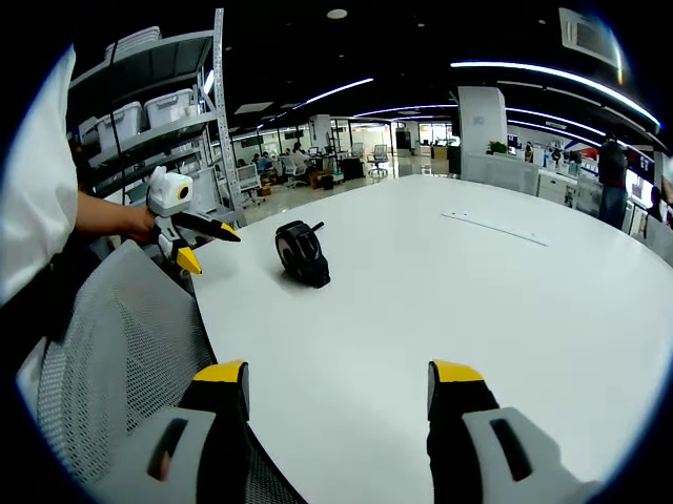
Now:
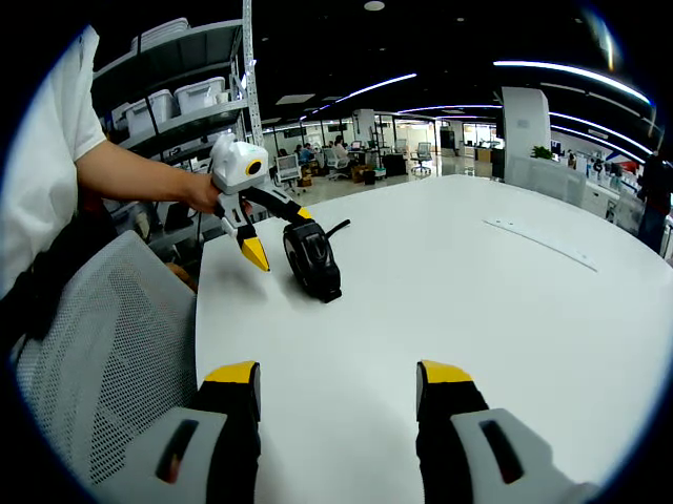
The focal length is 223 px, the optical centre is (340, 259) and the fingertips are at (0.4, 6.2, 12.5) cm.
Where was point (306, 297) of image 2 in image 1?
[300, 286]
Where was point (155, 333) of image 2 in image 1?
[165, 333]
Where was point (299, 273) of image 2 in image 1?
[292, 266]
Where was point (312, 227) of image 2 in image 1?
[303, 226]
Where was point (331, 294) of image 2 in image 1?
[323, 280]
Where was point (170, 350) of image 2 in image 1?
[184, 347]
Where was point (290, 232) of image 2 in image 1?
[284, 232]
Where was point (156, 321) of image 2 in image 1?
[164, 323]
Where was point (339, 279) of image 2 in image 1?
[327, 269]
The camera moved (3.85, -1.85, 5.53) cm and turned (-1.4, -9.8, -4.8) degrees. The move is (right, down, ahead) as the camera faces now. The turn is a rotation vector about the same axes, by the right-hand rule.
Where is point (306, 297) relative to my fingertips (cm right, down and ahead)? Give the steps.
Same point in image 1: (300, 286)
Lens distortion: small
Without the rotation = (300, 286) rotated by (1.4, 9.8, 4.8) degrees = (337, 278)
Shift in x = 337 - 306 = 31 px
Pixels from centre = 337 - 340 = -3 px
Depth = (focal length · move right - pixels from centre · move ahead) / shift = (223 · 3.85 - (-3) · 5.53) / 31 = (858.55 - (-16.59)) / 31 = 875.14 / 31 = 28.2 cm
Right of the camera ≈ -4.3 cm
Down from the camera ≈ 5.0 cm
From the fingertips = (right, down, depth) - fingertips = (-4.3, 5.0, 28.2) - (0.4, 6.2, 12.5) = (-4.7, -1.2, 15.7) cm
Would closing now pinch that exact spot? no
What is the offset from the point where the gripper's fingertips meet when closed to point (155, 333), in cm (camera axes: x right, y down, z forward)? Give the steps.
Same point in image 1: (165, 333)
Lens distortion: too large to triangulate
Depth ≈ 18.8 cm
Right of the camera ≈ -22.3 cm
Down from the camera ≈ 9.0 cm
From the fingertips = (right, down, depth) - fingertips = (-22.3, 9.0, 18.8) - (0.4, 6.2, 12.5) = (-22.7, 2.8, 6.3) cm
Would closing now pinch that exact spot? no
